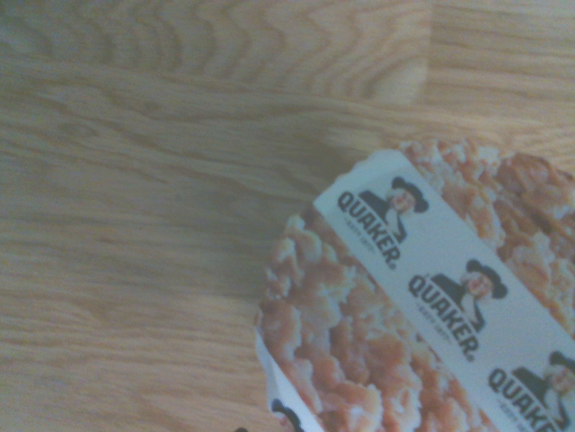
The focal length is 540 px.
Q: Tell me how far into the scene the spot at pixel (447,114) sits, measured from the camera. Measure in cm. Tell me briefly.
A: 24.7 centimeters.
Q: Can you tell how far the spot at pixel (278,115) is from the camera, in cm? Tell me briefly.
A: Estimated at 25.1 centimeters.
Q: the depth at the spot at pixel (500,60), in cm? Tell me briefly.
A: Roughly 25.3 centimeters from the viewpoint.
